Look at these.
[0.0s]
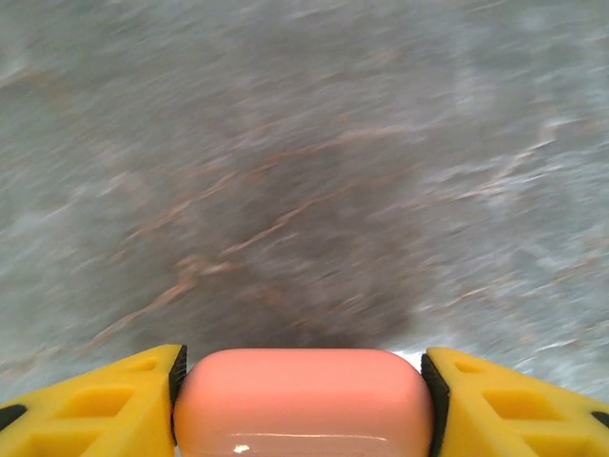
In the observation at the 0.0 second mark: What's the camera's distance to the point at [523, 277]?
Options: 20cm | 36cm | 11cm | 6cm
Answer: 11cm
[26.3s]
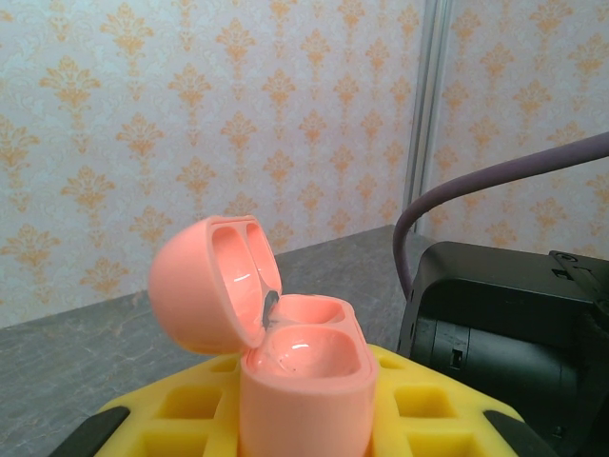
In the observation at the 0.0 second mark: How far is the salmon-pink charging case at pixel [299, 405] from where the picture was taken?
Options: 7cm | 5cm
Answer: 7cm
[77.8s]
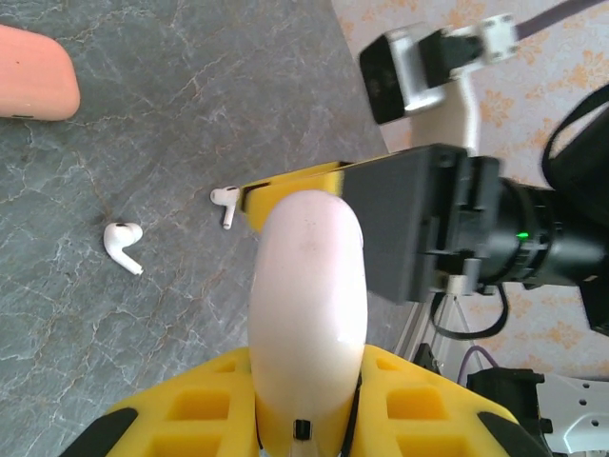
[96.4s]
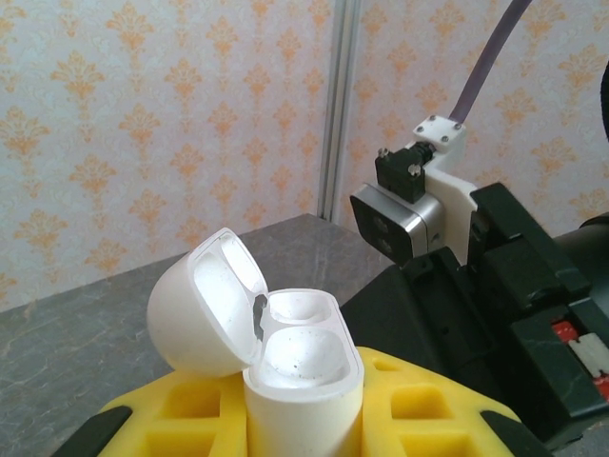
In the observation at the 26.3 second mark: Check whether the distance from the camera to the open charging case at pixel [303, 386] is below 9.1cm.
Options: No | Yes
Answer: Yes
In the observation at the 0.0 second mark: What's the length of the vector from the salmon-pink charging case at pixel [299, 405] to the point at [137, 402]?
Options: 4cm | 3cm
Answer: 3cm
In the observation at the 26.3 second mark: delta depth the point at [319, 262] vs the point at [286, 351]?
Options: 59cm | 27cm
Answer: 59cm
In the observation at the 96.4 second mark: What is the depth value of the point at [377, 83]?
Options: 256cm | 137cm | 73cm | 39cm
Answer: 73cm
